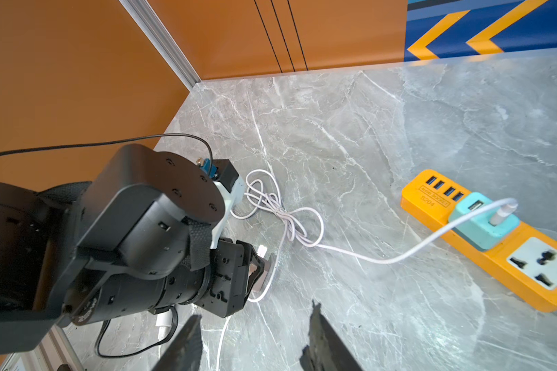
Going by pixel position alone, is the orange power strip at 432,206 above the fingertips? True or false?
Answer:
true
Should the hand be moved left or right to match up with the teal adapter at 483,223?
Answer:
right
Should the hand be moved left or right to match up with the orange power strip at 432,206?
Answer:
right
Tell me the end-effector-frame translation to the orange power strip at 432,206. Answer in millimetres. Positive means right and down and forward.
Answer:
(204, 42, 175)
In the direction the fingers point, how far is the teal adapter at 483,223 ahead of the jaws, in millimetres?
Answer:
113
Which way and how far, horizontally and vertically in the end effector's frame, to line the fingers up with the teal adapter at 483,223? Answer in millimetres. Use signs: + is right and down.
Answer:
(203, 24)
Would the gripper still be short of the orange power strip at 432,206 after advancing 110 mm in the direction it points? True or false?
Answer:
true
